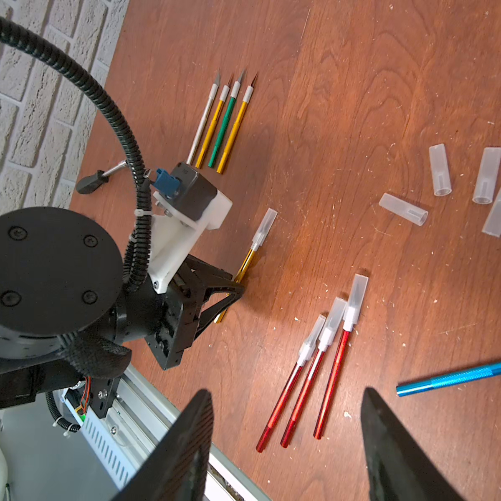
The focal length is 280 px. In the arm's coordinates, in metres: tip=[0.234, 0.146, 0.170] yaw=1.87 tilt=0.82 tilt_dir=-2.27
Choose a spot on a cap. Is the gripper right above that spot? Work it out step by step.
Cap: at (360, 280)
Going straight down, the gripper lands at: (289, 406)
Gap right in the picture ~ -0.019 m (as if seen from straight overhead; perspective puts the point's pixel right of the landing spot)
Gap up in the picture ~ 0.052 m
Picture right, in the arm's axes = (cos(yaw), sin(yaw)) = (cos(1.87), sin(1.87)) = (-0.295, 0.956)
Picture up, in the arm's axes = (-sin(yaw), cos(yaw)) = (-0.956, -0.295)
Move = gap right * picture right + gap up * picture up = -0.019 * (-0.295, 0.956) + 0.052 * (-0.956, -0.295) = (-0.044, -0.034) m
New position = tip + move = (0.234, 0.146) + (-0.044, -0.034) = (0.190, 0.112) m
Distance to move = sqrt((-0.044)**2 + (-0.034)**2) = 0.056 m
Lined up (within 0.02 m)? 0.056 >= 0.02, so no
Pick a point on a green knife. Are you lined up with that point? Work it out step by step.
Green knife: at (235, 87)
Going straight down, the gripper lands at: (289, 406)
Gap right in the picture ~ -0.176 m
Gap up in the picture ~ 0.296 m
Picture right, in the arm's axes = (cos(yaw), sin(yaw)) = (cos(1.87), sin(1.87)) = (-0.295, 0.956)
Picture up, in the arm's axes = (-sin(yaw), cos(yaw)) = (-0.956, -0.295)
Move = gap right * picture right + gap up * picture up = -0.176 * (-0.295, 0.956) + 0.296 * (-0.956, -0.295) = (-0.231, -0.256) m
New position = tip + move = (0.234, 0.146) + (-0.231, -0.256) = (0.003, -0.110) m
Distance to move = sqrt((-0.231)**2 + (-0.256)**2) = 0.345 m
Lined up (within 0.02 m)? 0.345 >= 0.02, so no
